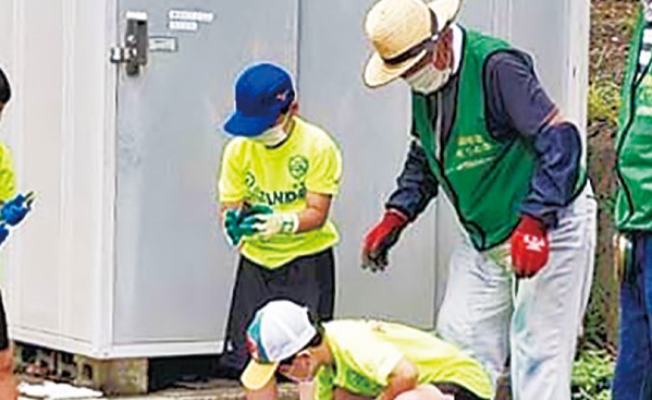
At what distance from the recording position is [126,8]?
7.67 metres

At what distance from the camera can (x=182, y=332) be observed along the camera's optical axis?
7890mm

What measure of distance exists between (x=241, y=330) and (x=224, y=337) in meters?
0.70

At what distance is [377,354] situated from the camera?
6108 millimetres

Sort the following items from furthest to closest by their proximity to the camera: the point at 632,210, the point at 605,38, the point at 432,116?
1. the point at 605,38
2. the point at 432,116
3. the point at 632,210

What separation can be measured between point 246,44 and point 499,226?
1895mm

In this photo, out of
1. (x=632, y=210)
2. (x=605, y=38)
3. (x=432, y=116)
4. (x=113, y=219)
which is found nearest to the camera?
(x=632, y=210)

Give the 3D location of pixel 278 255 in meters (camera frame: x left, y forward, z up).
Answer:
(0.19, 7.10, -0.22)

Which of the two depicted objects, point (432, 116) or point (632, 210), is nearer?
point (632, 210)

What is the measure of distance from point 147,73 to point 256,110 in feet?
3.39

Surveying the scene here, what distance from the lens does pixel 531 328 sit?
6.54 metres

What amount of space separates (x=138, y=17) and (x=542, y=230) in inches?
92.2

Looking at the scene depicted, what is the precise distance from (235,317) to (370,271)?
1.31 meters

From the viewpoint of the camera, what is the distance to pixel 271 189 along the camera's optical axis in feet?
23.2

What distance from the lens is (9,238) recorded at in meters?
8.31

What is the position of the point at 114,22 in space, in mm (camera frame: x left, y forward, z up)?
(871, 7654, 732)

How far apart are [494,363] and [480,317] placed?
0.19 m

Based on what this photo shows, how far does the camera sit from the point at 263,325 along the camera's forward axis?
19.6 ft

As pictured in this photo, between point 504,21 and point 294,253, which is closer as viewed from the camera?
point 294,253

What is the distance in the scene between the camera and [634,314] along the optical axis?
5.43 m

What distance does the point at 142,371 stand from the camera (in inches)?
310

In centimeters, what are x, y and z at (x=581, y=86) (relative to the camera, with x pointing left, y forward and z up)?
(-126, 899, 56)
